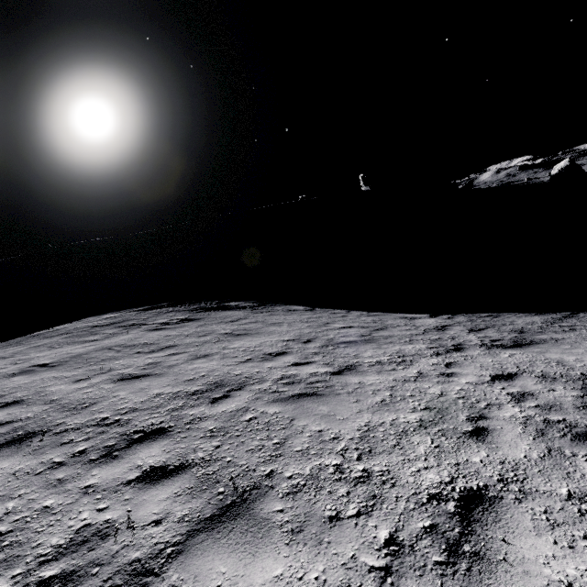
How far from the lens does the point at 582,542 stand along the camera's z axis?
7.38ft

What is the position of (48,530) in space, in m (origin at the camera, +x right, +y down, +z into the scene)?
(-2.37, 2.29, 2.83)

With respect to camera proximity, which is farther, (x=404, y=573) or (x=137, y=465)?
(x=137, y=465)

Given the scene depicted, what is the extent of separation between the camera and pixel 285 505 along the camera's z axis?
2879 mm

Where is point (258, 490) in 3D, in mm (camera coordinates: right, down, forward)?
(-377, 2100, 3133)

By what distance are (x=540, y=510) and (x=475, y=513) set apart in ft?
1.82

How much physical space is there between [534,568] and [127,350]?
1048 centimetres

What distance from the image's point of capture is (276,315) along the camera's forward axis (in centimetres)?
1383

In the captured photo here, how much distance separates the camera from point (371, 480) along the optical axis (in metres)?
3.12

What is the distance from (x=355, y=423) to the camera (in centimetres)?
431

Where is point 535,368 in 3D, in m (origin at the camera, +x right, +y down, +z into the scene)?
(4.84, 1.50, 5.88)

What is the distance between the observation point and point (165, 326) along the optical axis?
42.5ft

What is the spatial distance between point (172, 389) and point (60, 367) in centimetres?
486

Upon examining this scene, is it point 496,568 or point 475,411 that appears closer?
point 496,568

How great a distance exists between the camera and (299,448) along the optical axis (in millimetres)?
3789

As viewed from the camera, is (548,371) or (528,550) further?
(548,371)

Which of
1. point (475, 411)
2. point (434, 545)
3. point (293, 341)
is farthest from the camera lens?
point (293, 341)

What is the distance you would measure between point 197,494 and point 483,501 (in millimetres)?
2830

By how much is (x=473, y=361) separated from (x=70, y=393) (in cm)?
887

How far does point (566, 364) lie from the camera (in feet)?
19.5

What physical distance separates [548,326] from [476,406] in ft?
22.5

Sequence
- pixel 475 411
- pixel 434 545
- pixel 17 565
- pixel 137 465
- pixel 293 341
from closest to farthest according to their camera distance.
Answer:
pixel 434 545, pixel 17 565, pixel 137 465, pixel 475 411, pixel 293 341

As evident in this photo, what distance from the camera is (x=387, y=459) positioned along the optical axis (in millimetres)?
3434
